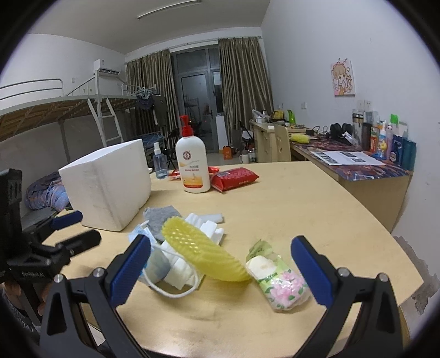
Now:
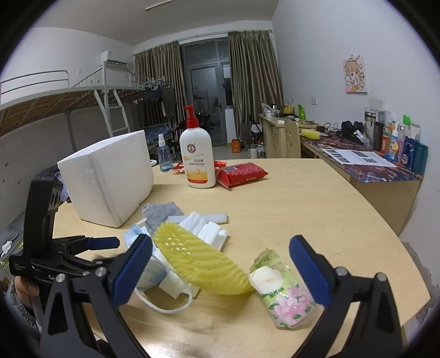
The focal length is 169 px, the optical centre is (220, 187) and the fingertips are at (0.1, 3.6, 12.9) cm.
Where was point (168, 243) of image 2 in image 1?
[172, 236]
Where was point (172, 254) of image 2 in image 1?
[177, 247]
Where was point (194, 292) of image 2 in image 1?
[196, 283]
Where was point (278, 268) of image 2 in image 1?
[272, 257]
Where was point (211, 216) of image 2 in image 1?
[208, 217]
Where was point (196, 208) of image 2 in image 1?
[193, 210]
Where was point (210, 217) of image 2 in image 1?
[207, 218]
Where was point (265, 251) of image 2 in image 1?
[259, 242]
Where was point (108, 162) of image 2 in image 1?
[110, 169]
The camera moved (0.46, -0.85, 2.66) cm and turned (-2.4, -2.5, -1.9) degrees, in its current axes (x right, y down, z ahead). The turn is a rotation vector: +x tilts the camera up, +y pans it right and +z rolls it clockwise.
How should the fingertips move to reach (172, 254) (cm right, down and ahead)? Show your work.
In image 1: (177, 247)
Lens distortion: too large to triangulate
Depth by eye ≈ 11.2 cm
Right of the camera ≈ -3.5 cm
Down from the camera ≈ 4.9 cm
From the fingertips = (right, down, depth) - fingertips = (-3.5, 4.9, 11.2) - (0.1, 3.6, 12.9) = (-3.6, 1.3, -1.7) cm
Between the fingers? maybe
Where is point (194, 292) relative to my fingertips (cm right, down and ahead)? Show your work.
In image 1: (196, 283)
Lens distortion: too large to triangulate
Depth by eye ≈ 16.9 cm
Right of the camera ≈ -3.1 cm
Down from the camera ≈ 12.4 cm
From the fingertips = (right, down, depth) - fingertips = (-3.1, 12.4, 16.9) - (0.1, 3.6, 12.9) = (-3.2, 8.8, 4.0) cm
Between the fingers? no
